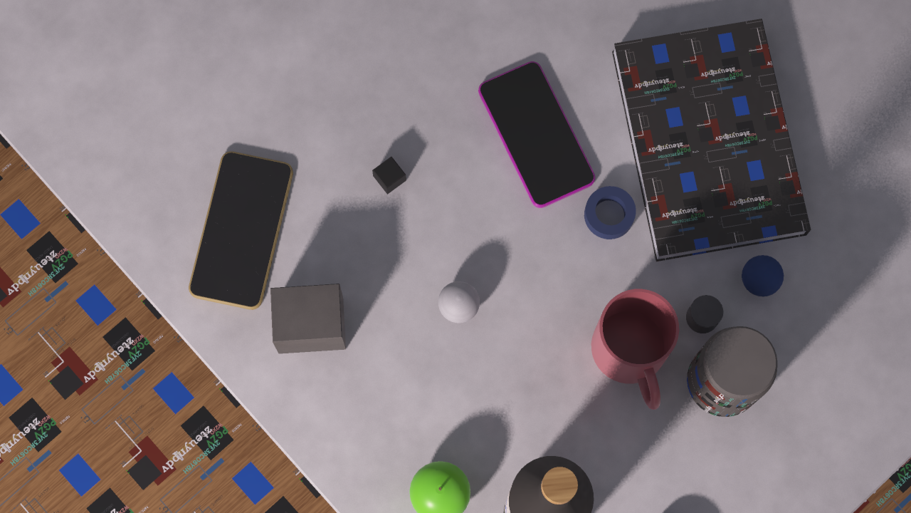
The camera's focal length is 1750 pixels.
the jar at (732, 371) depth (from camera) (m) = 1.69
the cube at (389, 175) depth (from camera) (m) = 1.82
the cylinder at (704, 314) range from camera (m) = 1.78
